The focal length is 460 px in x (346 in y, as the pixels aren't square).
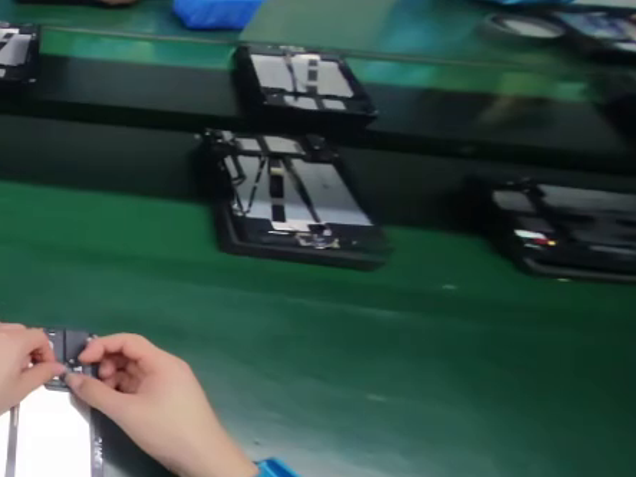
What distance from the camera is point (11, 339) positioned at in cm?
26.7

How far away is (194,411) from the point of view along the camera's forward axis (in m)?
0.331

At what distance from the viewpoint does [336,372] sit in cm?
50.5

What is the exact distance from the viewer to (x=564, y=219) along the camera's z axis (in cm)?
80.6

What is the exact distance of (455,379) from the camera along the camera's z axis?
0.568 meters

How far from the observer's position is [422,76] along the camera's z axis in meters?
1.596

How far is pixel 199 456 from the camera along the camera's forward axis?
310 mm

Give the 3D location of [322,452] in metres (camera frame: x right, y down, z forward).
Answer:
(0.014, 0.218, 0.443)

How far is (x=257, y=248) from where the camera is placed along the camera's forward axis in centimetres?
55.4

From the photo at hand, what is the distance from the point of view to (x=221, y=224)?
0.561 m
